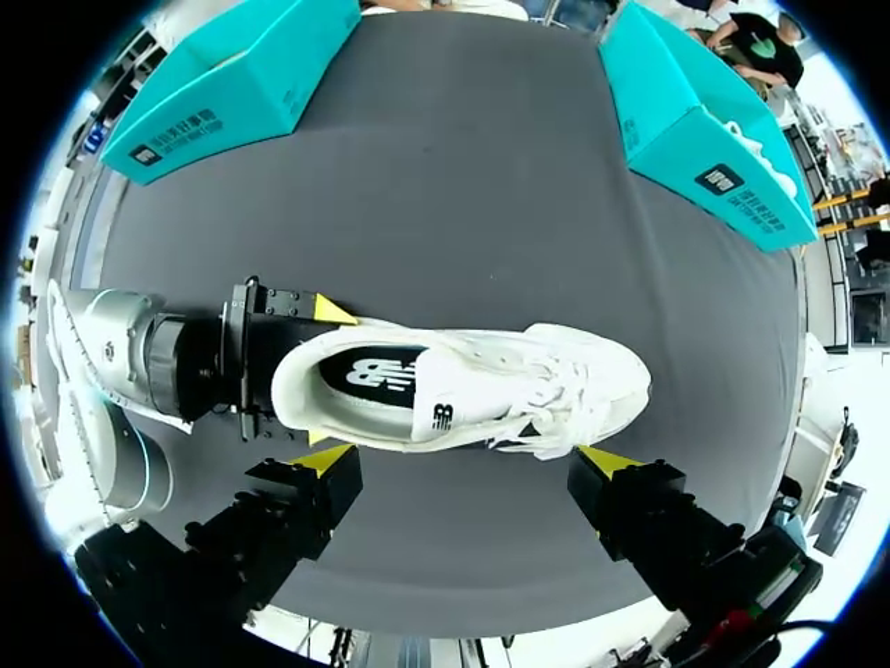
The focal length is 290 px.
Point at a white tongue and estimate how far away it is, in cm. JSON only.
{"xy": [455, 393], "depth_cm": 15.5}
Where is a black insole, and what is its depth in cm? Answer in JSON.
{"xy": [376, 375], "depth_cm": 20.2}
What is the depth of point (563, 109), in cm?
25.9
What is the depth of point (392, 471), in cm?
24.8
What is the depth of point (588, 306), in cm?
26.5
